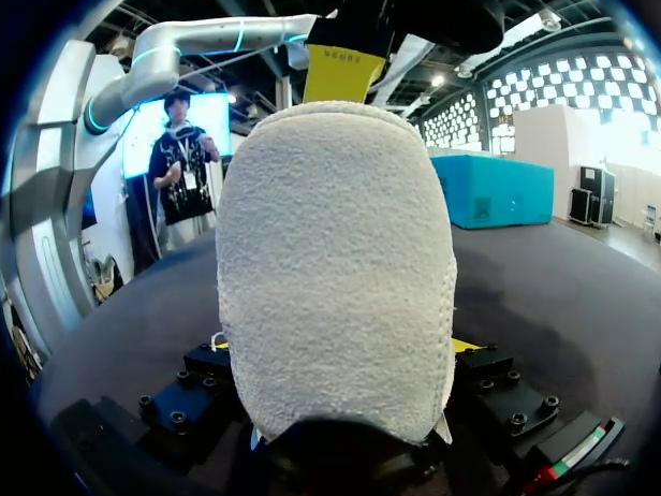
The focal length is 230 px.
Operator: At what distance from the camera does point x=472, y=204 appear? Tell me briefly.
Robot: Estimated at 34.8 centimetres.
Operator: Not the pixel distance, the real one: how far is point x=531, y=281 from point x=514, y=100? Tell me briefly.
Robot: I get 600.8 centimetres.
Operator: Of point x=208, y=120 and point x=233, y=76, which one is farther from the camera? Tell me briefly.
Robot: Point x=233, y=76.
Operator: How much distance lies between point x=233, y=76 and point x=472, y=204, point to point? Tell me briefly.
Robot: About 523.8 centimetres apart.
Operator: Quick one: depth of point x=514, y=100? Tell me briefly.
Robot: Estimated at 303.7 centimetres.
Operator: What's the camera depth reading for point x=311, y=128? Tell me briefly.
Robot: 5.1 centimetres, roughly.
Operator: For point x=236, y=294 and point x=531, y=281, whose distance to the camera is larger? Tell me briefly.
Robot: My answer is point x=531, y=281.
